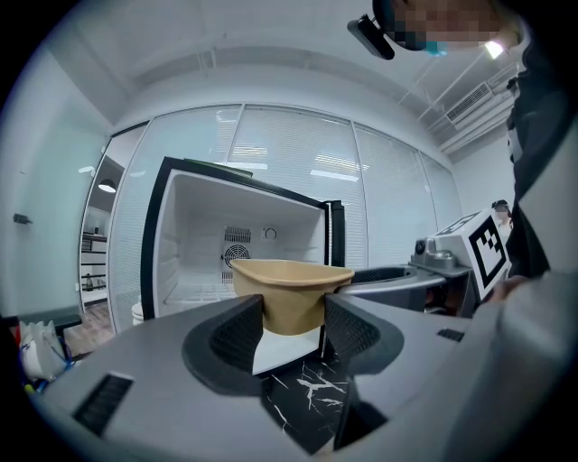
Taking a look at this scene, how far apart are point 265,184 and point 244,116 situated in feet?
3.944

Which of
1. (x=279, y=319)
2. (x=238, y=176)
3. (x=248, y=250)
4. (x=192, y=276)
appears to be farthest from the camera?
(x=248, y=250)

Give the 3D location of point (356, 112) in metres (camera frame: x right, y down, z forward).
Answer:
(0.725, -1.322, 1.154)

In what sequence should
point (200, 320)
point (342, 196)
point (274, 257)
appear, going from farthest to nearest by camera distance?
point (342, 196), point (274, 257), point (200, 320)

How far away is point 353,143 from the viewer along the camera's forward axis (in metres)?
1.092

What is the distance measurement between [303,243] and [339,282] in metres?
0.334

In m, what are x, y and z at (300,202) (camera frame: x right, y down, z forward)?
(0.023, -0.071, 0.346)

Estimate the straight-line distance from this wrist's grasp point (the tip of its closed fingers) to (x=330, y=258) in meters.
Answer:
0.280

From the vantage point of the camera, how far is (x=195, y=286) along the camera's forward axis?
34.3 centimetres

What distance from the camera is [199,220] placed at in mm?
378

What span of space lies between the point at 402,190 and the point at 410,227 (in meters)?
0.376

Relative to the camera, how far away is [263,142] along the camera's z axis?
3.167 feet

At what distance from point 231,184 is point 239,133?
103.9cm

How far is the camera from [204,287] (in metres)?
0.351

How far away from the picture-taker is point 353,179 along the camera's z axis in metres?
1.026

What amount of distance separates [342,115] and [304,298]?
1692mm

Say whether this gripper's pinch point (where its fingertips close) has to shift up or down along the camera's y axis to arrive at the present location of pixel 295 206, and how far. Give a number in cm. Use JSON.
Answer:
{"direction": "up", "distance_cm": 11.6}

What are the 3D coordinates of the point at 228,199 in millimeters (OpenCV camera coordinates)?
(-151, -73, 304)

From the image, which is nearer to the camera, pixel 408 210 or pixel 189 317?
pixel 189 317

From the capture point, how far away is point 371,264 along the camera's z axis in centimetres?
93.5

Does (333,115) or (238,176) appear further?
(333,115)

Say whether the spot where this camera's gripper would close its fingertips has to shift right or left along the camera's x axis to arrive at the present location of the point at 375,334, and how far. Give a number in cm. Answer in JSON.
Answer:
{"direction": "right", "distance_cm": 2.7}

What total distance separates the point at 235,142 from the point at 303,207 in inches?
38.69

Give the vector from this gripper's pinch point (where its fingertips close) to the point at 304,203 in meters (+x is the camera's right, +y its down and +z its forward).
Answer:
(0.028, -0.124, 0.246)

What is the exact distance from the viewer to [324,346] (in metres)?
0.332

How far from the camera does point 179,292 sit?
10.27 inches

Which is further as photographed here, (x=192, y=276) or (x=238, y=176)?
(x=192, y=276)
